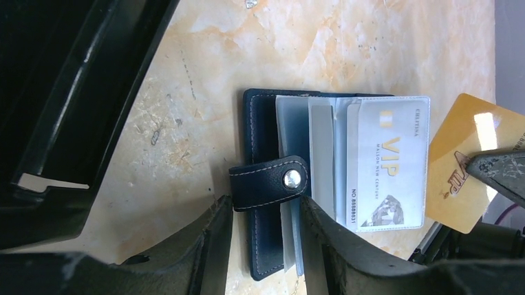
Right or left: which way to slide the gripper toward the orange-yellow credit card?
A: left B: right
B
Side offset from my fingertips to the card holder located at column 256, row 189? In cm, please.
0.4 centimetres left
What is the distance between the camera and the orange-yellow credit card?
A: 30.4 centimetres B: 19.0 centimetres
B
